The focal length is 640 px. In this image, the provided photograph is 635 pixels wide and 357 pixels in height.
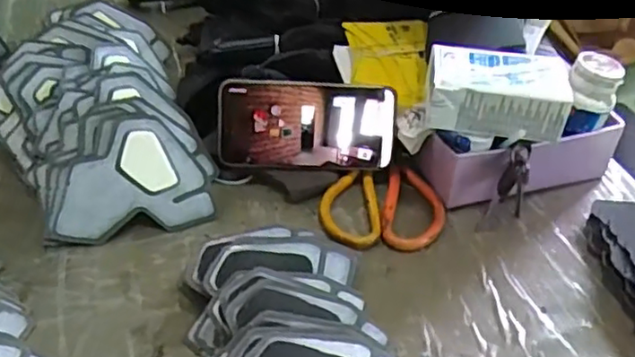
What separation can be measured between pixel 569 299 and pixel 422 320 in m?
0.118

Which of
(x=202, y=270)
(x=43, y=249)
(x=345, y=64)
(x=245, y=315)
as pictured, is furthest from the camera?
(x=345, y=64)

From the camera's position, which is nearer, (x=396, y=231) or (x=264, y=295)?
(x=264, y=295)

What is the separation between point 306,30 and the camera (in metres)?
0.662

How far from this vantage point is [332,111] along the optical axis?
568 millimetres

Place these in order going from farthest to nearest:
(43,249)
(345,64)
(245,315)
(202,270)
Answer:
(345,64) > (43,249) > (202,270) > (245,315)

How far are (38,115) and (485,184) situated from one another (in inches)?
15.97

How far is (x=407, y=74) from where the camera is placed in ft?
1.964

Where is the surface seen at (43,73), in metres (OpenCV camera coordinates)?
(-0.255, -0.098, 0.597)

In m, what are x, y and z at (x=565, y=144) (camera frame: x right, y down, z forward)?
(0.225, -0.030, 0.582)

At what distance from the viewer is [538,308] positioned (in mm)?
484

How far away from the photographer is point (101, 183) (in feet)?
1.751

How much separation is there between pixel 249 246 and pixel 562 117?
0.259 m

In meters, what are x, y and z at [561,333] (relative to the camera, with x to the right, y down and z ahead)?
(0.178, 0.113, 0.467)

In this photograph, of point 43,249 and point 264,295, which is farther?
point 43,249

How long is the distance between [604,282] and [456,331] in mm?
130

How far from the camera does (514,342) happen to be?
45.9 cm

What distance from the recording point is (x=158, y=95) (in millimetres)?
585

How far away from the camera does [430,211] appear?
55.5 cm

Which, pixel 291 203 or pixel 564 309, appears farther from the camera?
pixel 291 203

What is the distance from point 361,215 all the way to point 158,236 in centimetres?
17.4

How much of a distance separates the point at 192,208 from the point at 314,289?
0.158 metres

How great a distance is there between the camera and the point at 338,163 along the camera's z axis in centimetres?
57.8
